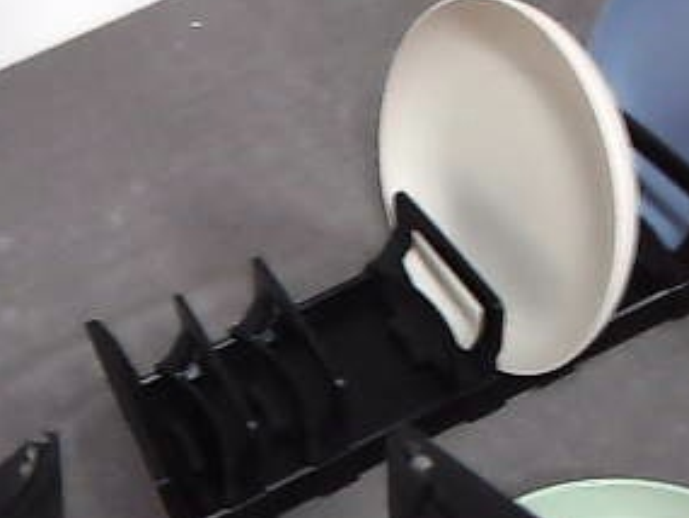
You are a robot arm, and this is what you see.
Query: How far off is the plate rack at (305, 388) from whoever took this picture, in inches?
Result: 24.1in.
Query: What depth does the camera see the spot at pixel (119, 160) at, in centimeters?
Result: 79.3cm.
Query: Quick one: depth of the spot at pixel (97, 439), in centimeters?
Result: 63.4cm.
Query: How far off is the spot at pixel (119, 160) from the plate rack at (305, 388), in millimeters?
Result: 271mm.
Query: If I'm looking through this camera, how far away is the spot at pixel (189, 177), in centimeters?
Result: 77.2cm.
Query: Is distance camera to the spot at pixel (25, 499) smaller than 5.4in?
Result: Yes.
